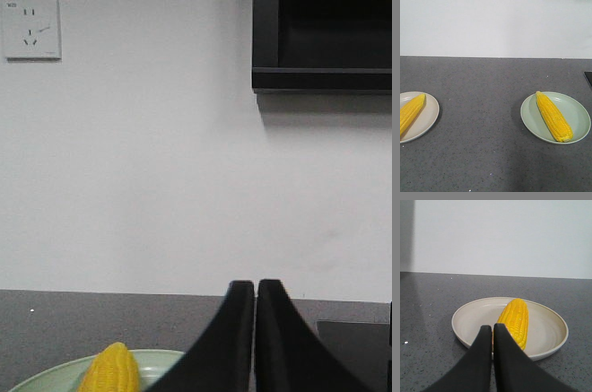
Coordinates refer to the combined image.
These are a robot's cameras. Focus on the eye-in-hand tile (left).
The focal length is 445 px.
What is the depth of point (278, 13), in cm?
61.2
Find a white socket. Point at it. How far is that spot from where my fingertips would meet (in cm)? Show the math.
Where the fingertips would meet: pixel (257, 314), depth ≈ 12.0 cm
White socket: pixel (31, 30), depth ≈ 68.3 cm
Ahead = object depth − fingertip depth = 68.3 − 12.0 = 56.3 cm
Right of the fingertips ≈ -34.3 cm
Down from the fingertips ≈ -29.4 cm
Straight-line distance = √(ahead² + right² + down²) = √(56.3² + (-34.3)² + (-29.4)²) = 72.2 cm
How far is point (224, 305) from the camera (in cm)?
9.8
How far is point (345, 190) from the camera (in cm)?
71.3
